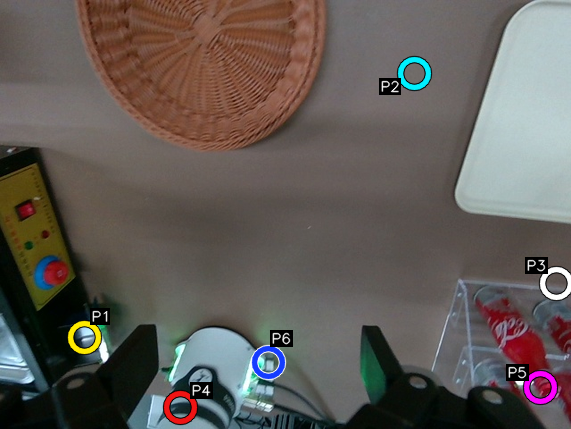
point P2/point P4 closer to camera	point P2
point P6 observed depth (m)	0.72
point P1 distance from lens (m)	0.66
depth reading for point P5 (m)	0.43
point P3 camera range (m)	0.55
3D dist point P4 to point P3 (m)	0.64
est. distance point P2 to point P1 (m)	0.72
